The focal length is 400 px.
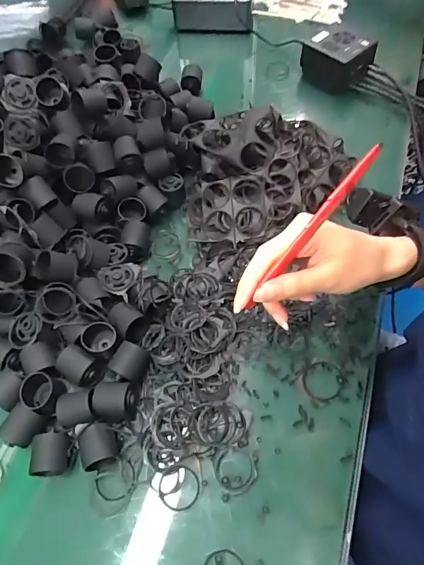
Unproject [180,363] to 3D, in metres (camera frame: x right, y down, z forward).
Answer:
(-0.030, 0.077, 0.380)

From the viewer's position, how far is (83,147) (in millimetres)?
447

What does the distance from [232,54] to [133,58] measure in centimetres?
18.4

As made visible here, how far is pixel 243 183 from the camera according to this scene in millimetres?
463

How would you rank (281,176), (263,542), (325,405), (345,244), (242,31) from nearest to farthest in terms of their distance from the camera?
(345,244), (263,542), (325,405), (281,176), (242,31)

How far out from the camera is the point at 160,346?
392 mm

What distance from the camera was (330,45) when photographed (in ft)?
1.790

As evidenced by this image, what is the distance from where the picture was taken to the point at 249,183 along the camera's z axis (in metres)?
0.464

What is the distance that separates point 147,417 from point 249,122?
1.095ft

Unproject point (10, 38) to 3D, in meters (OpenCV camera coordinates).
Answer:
(-0.346, -0.420, 0.691)

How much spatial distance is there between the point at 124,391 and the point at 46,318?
0.102 metres

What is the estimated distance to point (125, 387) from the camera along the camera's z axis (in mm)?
356

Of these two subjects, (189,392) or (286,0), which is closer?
(189,392)

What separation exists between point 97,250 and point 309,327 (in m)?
0.230

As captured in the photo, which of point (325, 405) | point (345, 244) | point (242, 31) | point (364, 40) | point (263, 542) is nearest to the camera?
point (345, 244)

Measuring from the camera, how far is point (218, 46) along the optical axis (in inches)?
26.14

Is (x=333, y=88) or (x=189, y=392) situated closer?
(x=189, y=392)

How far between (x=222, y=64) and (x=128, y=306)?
0.519 m

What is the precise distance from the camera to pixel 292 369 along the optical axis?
1.248 feet

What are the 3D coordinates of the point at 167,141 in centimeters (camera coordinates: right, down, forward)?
(-5.0, -15.9, 45.5)

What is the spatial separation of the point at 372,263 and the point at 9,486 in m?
0.631

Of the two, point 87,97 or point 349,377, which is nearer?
point 349,377

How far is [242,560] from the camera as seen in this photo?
0.311 meters
